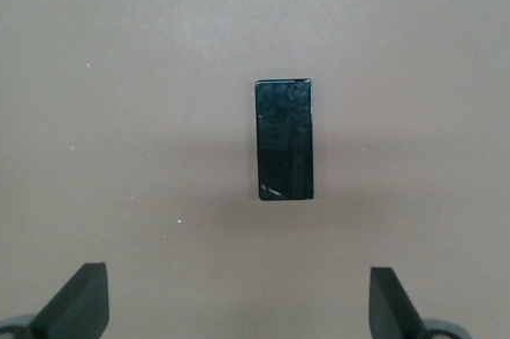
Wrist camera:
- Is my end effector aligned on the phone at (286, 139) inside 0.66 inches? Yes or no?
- No.
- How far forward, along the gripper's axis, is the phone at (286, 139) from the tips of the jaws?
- About 41.2 centimeters.
